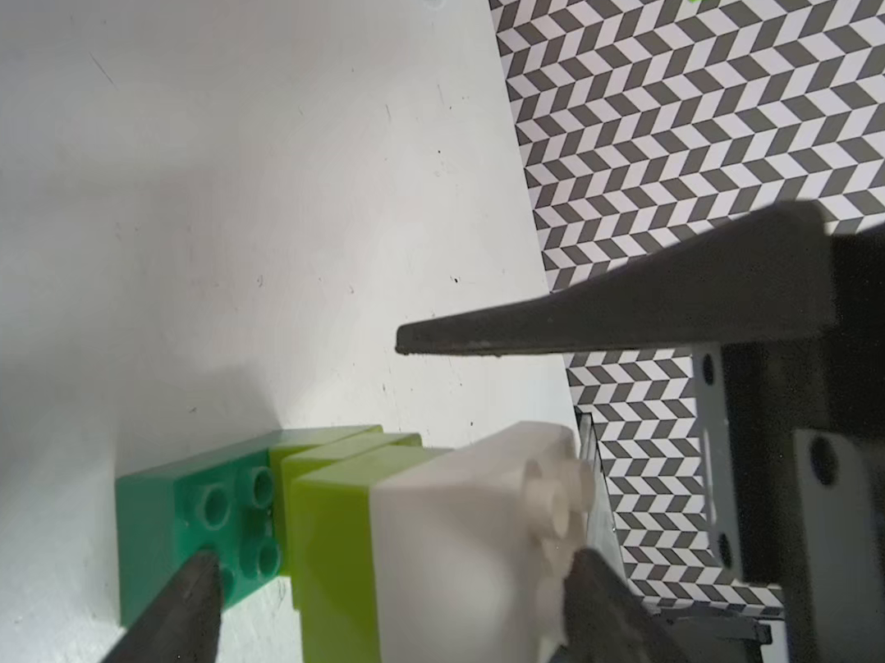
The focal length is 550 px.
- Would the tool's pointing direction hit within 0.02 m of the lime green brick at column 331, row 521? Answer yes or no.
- Yes
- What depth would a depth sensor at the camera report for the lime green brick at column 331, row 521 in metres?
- About 0.110 m
